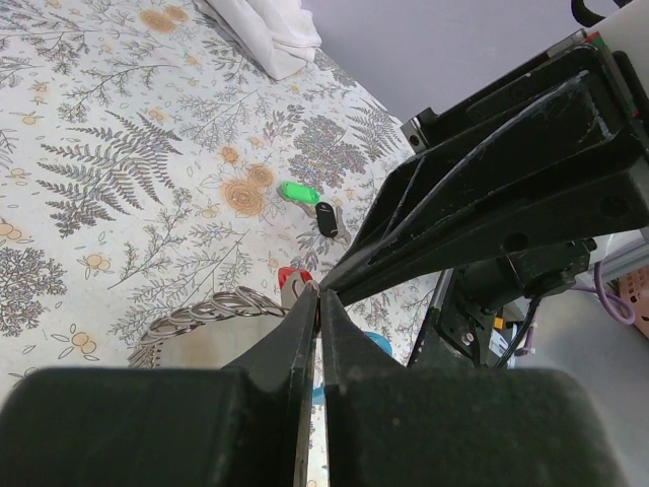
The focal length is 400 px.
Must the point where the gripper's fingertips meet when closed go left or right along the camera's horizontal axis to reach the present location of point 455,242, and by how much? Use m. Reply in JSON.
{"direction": "right", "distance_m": 0.053}

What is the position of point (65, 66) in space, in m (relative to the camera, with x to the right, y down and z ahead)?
(-0.246, -0.172, 0.367)

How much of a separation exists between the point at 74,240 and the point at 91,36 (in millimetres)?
250

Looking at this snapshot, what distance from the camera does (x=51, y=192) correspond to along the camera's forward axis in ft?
0.982

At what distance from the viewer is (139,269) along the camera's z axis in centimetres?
30.4

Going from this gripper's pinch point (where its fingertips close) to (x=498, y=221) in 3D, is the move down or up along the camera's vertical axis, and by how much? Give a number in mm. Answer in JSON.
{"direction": "up", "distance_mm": 28}

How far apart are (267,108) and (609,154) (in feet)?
1.405

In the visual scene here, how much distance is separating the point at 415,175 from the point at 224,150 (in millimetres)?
289

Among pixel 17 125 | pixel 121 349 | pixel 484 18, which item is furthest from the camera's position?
pixel 484 18

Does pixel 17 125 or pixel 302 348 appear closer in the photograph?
pixel 302 348

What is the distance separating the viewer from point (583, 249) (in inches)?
14.75

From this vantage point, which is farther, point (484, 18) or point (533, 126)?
point (484, 18)

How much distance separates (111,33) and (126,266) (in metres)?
0.284

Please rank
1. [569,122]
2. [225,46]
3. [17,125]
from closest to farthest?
[569,122] < [17,125] < [225,46]

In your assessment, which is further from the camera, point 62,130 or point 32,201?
point 62,130

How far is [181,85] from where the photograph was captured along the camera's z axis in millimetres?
435

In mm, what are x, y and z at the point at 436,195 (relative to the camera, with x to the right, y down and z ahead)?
(41, -20, 148)

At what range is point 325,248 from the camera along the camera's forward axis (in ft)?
1.376

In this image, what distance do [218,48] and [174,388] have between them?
0.560 meters

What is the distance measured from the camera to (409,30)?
2.098 feet

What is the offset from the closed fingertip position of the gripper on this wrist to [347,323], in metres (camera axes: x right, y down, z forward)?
(0.009, 0.002, -0.040)

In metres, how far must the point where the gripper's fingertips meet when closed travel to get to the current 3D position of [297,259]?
0.244

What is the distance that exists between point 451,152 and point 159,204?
0.870 feet

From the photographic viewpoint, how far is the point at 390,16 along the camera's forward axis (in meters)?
0.638

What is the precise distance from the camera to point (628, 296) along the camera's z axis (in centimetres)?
72.0

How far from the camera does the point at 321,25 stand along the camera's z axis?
693 millimetres

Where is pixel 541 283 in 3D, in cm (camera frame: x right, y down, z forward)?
(22.3, 3.6, 40.7)
